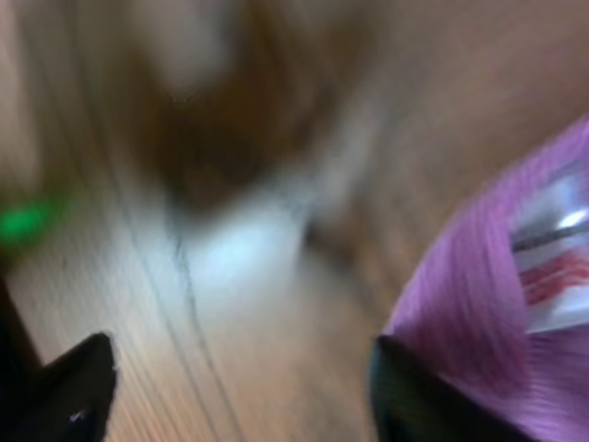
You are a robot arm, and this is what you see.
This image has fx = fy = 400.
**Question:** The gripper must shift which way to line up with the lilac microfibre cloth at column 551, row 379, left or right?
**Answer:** Right

